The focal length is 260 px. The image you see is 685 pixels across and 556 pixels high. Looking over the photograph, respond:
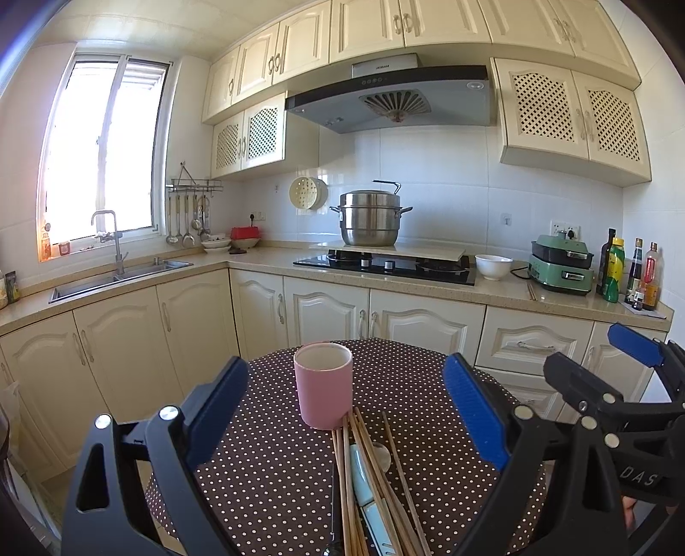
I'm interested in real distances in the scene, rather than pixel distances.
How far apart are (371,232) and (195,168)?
140.0 centimetres

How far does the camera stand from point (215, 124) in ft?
5.096

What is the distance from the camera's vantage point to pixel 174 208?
1.463m

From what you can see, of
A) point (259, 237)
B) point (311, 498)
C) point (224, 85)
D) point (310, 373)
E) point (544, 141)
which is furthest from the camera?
point (259, 237)

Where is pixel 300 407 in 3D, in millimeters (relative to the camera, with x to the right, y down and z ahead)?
(-66, 186, 366)

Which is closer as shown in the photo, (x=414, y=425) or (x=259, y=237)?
(x=414, y=425)

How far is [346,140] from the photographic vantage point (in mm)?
1450

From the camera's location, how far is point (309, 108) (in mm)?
1031

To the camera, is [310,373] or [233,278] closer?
[310,373]

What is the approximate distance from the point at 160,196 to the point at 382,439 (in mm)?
1868

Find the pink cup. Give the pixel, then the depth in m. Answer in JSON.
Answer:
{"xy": [323, 385], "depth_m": 0.328}

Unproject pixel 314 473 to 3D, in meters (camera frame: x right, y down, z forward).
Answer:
(-0.037, 0.235, 0.265)

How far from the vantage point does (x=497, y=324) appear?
28.88 inches

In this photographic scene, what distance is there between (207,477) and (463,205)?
1.421 meters

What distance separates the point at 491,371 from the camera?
770 mm

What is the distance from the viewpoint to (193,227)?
5.327 ft

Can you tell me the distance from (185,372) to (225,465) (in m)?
1.094

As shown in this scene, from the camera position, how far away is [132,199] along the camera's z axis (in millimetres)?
1249
